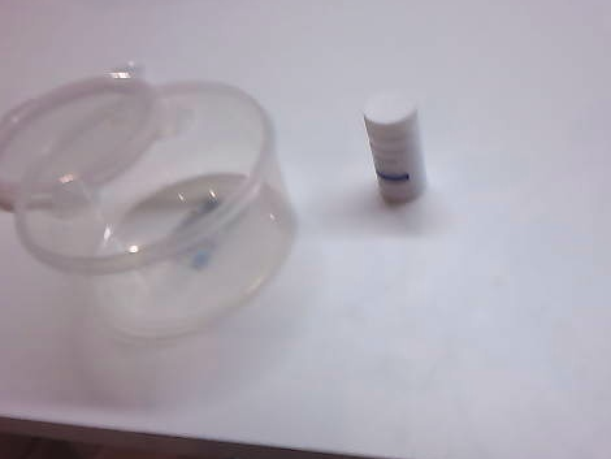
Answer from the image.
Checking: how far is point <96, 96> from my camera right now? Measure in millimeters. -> Approximately 576 mm.
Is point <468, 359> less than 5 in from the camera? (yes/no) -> no
